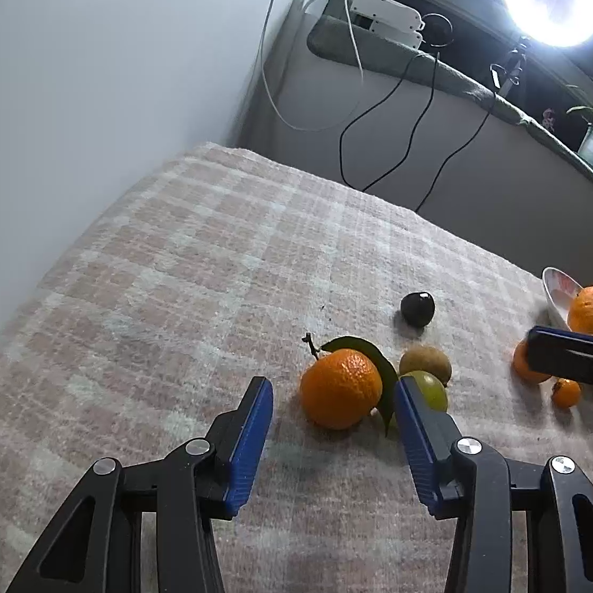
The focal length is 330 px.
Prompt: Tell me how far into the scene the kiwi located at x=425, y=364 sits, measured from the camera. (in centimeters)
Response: approx. 17 cm

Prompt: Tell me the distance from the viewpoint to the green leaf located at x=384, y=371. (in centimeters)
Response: approx. 15 cm

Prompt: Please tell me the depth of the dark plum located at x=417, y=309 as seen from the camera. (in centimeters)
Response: approx. 22 cm

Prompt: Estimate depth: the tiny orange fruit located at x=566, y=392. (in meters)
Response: approx. 0.21 m

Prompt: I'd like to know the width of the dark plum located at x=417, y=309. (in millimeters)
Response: approx. 25 mm

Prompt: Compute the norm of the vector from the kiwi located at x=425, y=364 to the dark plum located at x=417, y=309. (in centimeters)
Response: approx. 5 cm

